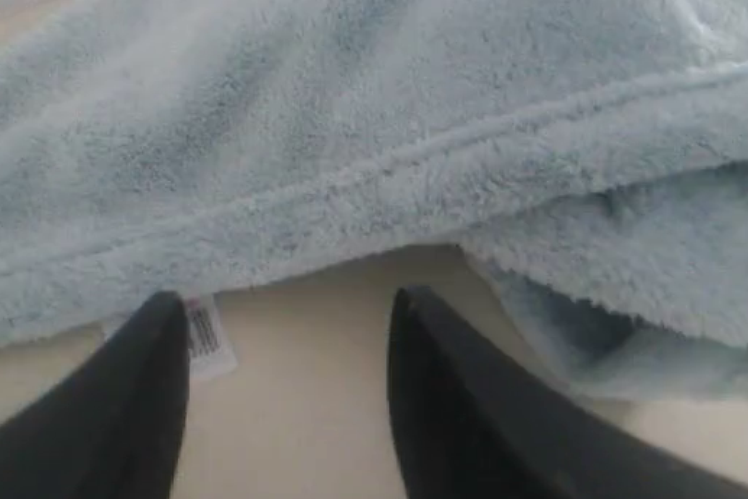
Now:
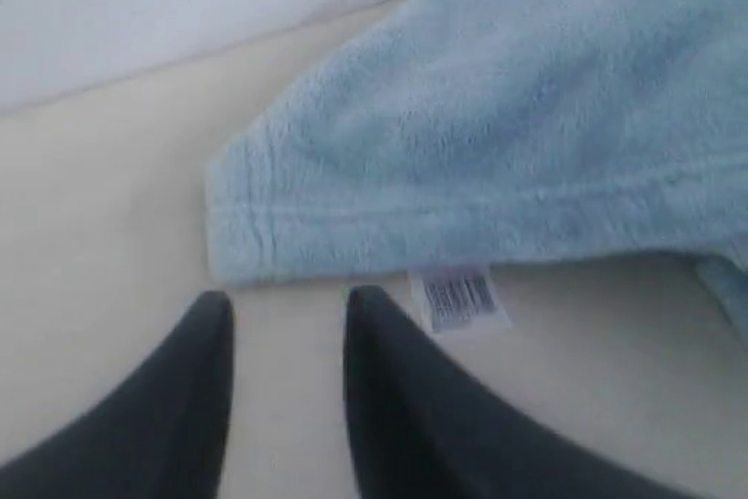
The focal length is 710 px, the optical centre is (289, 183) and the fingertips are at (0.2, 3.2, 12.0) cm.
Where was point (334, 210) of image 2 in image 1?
out of view
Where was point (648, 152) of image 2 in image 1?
[362, 139]
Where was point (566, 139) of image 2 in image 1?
[272, 134]
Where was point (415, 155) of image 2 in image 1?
[94, 177]
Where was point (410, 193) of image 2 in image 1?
[89, 226]
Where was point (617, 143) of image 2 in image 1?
[327, 132]
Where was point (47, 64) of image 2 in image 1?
out of view
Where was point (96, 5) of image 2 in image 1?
out of view
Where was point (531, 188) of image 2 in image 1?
[239, 198]
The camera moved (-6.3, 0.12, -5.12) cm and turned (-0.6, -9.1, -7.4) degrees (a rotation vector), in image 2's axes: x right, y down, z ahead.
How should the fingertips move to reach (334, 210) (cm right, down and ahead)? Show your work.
Same point in image 1: out of view, so can't triangulate
Estimated depth: about 23.5 cm
Right of the camera = (x - centre x) * depth / focal length = (334 - 289) * 23.5 / 710 = 1.5 cm
Down from the camera = (y - centre y) * depth / focal length = (210 - 183) * 23.5 / 710 = 0.9 cm
Offset = (right, down, depth) - fingertips = (1.5, 0.9, 23.5) - (0.2, 3.2, 12.0) = (1.3, -2.3, 11.5) cm
If I closed now, would that point be between the fingertips? no
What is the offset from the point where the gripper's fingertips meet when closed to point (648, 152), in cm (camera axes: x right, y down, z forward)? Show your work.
Same point in image 1: (362, 139)
Lens distortion: small
Corrected for the turn = (362, 139) rotated by (0.6, 9.1, 7.4) degrees = (484, 148)
Parallax in x = 484 - 648 = -164 px
Pixels from centre = 484 - 289 = 195 px
Depth = (focal length * move right - pixels from centre * move ahead) / parallax = (710 * (-6.3) - 195 * (-5.12)) / (-164) = (-4473 - (-998.4)) / (-164) = -3474.6 / (-164) = 21.2 cm
Right of the camera = (x - centre x) * depth / focal length = (648 - 289) * 21.2 / 710 = 10.7 cm
Down from the camera = (y - centre y) * depth / focal length = (152 - 183) * 21.2 / 710 = -0.9 cm
Offset = (right, down, depth) - fingertips = (10.7, -0.9, 21.2) - (0.2, 3.2, 12.0) = (10.5, -4.1, 9.2) cm
If I closed now, would that point be between the fingertips? no
